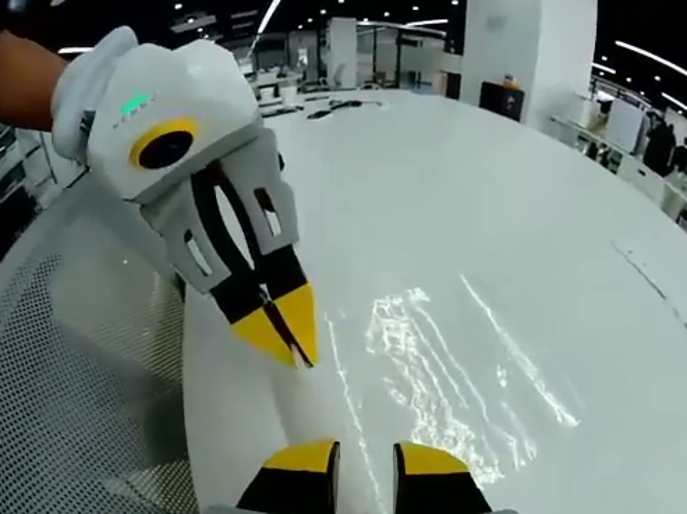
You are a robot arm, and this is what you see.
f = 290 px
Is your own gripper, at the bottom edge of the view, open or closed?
My gripper is open, with a gap between its two fingertips.

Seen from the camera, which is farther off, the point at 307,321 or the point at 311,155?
the point at 311,155

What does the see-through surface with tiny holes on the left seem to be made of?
It seems to be made of mesh.

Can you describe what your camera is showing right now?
I see a large, shiny white tabletop in an office-like room, with another white and grey gripper with yellow and black tips reaching in from the left beside a mesh surface, and my own fingertips at the bottom.

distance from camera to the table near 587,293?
24.5 cm

